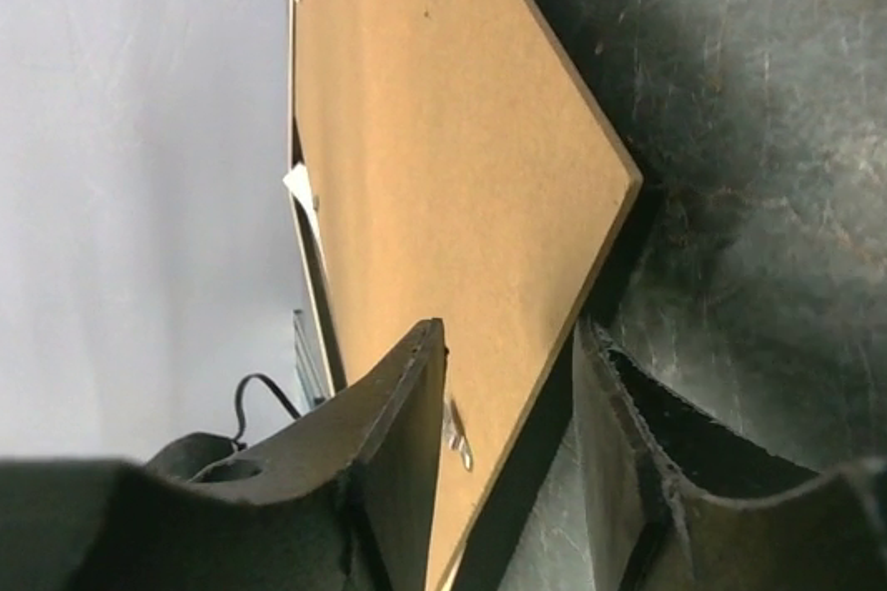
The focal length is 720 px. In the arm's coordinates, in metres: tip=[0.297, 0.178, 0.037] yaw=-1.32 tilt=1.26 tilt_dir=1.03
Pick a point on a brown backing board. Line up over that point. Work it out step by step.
Brown backing board: at (473, 170)
Spot straight below the gripper: (641, 317)
Gap right in the picture ≈ -0.049 m
Gap up in the picture ≈ 0.032 m
Picture right, in the arm's axes = (cos(yaw), sin(yaw)) = (cos(-1.32), sin(-1.32)) = (0.248, -0.969)
Picture up, in the arm's axes = (-sin(yaw), cos(yaw)) = (0.969, 0.248)
Move = gap right * picture right + gap up * picture up = -0.049 * (0.248, -0.969) + 0.032 * (0.969, 0.248) = (0.019, 0.055) m
New position = tip + move = (0.297, 0.178) + (0.019, 0.055) = (0.316, 0.233) m
Distance to move = sqrt(0.019^2 + 0.055^2) = 0.058 m
Lined up before the move (within 0.02 m)? 0.058 >= 0.02, so no
